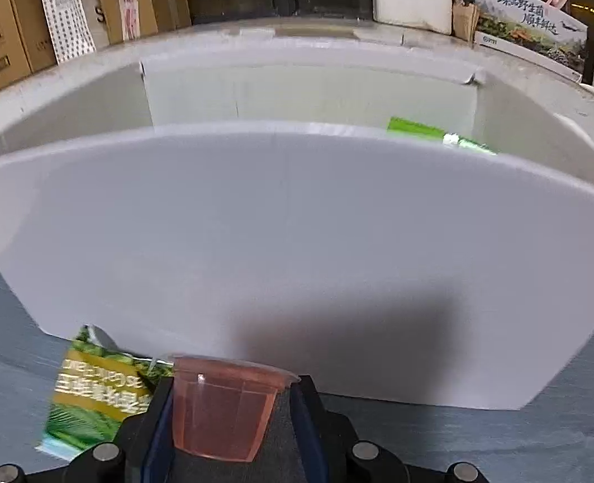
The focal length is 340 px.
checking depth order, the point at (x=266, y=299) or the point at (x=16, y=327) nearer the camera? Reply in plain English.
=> It looks like the point at (x=266, y=299) is nearer.
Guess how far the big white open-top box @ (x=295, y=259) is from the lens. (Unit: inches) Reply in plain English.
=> 3.8in from the camera.
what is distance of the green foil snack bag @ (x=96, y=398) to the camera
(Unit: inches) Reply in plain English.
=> Roughly 4.5in from the viewpoint.
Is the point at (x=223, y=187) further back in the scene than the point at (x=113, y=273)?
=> No
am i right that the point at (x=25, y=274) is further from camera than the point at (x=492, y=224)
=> Yes
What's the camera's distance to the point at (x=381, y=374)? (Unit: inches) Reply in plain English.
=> Roughly 5.0in from the viewpoint.
